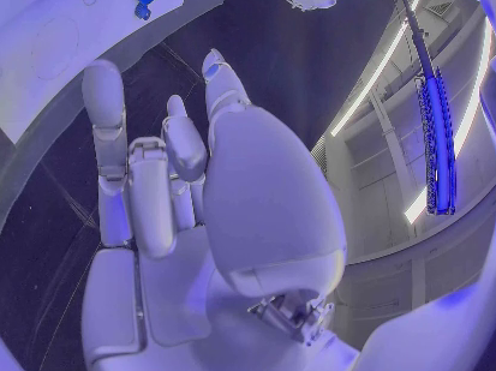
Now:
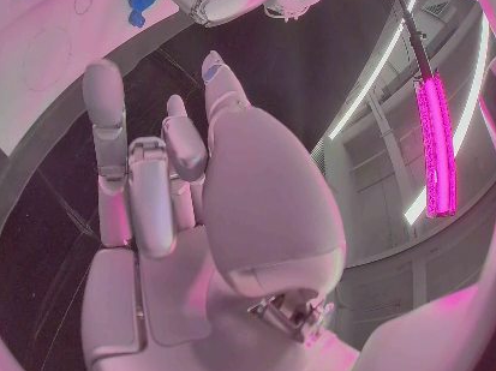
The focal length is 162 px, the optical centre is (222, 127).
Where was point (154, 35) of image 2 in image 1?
[159, 28]
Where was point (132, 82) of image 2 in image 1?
[135, 75]
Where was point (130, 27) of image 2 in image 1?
[136, 19]
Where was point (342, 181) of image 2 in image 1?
[344, 179]
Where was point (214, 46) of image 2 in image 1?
[216, 43]
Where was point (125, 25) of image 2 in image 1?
[131, 17]
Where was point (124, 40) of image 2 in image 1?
[130, 31]
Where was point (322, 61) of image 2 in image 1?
[325, 58]
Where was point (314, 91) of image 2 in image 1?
[316, 87]
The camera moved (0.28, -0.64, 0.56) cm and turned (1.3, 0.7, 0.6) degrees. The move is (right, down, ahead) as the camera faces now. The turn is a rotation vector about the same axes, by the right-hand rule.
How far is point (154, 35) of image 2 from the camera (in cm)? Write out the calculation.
Same point in image 1: (159, 28)
Lens distortion: too large to triangulate
Estimated depth ≈ 32.8 cm
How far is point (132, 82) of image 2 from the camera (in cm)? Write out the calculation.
Same point in image 1: (135, 75)
Lens distortion: too large to triangulate
Estimated depth ≈ 77.8 cm
